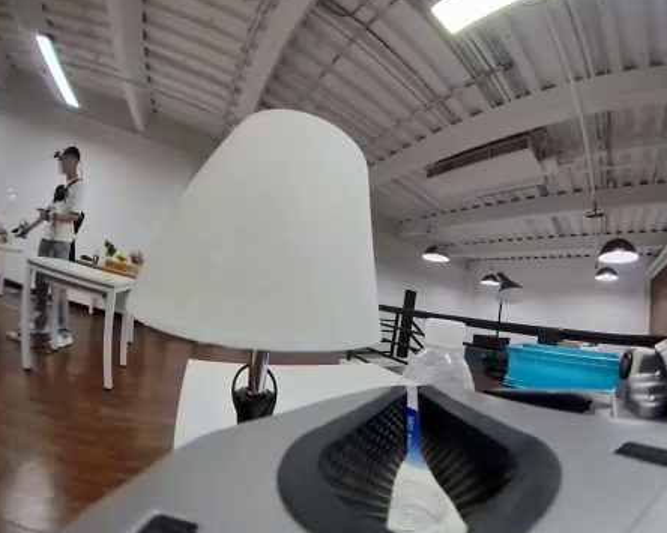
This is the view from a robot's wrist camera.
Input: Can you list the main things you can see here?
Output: I can see a white lampshade on a metal stem, a clear plastic bottle, a blue bin, a white table, hanging lights and a person standing on the left.
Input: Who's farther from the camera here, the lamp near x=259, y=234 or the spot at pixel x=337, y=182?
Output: the spot at pixel x=337, y=182
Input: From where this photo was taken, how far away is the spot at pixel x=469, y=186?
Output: 238.3 centimetres
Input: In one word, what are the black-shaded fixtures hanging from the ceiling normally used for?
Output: Lighting
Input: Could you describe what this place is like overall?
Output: It is a large indoor room with white walls, a shiny dark wood floor and a white ceiling with exposed beams. Furniture and various objects are spread around, and someone wearing a device on their head stands off to one side. The view looks curved, as if taken through a wide-angle lens.
